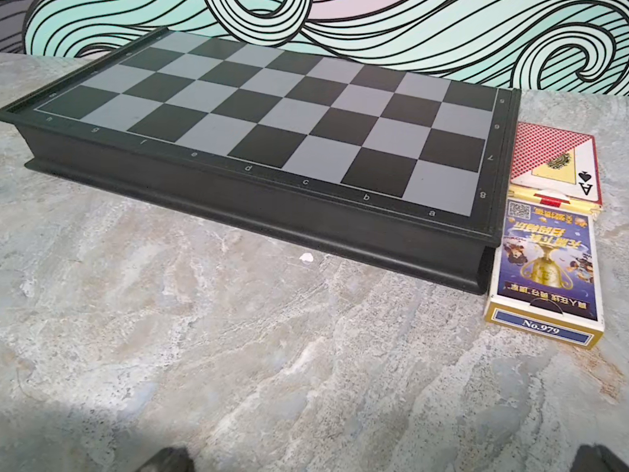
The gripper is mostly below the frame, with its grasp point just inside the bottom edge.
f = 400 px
The left/right displacement of the chessboard located at 284,131 relative to the tool tip is 66 millimetres left.
According to the wrist camera, the chessboard located at 284,131 sits relative to the claw's center line at 27 millimetres up.
The gripper's remaining advance to be level with the chessboard located at 284,131 is 219 millimetres.
